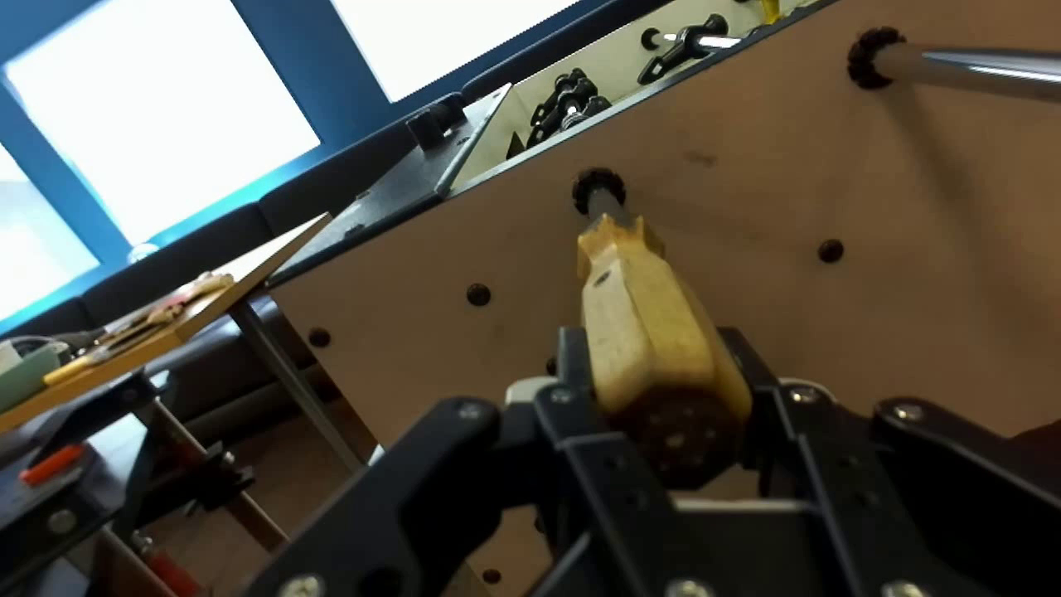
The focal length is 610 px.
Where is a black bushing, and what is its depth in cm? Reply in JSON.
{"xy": [598, 177], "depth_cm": 32.3}
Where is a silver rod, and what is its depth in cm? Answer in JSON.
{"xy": [1018, 73], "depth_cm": 20.1}
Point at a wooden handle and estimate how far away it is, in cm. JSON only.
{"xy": [668, 382], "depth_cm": 12.3}
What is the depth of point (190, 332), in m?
1.143
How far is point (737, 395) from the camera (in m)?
0.129
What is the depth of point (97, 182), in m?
3.995
